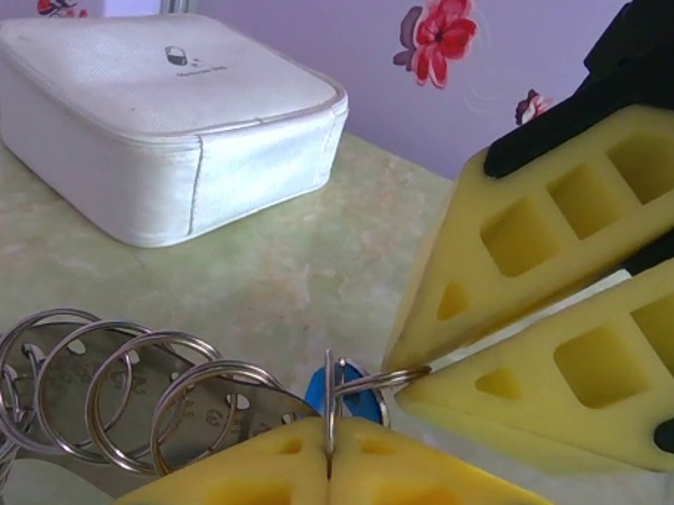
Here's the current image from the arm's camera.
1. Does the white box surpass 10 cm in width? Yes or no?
yes
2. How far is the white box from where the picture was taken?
40.4 cm
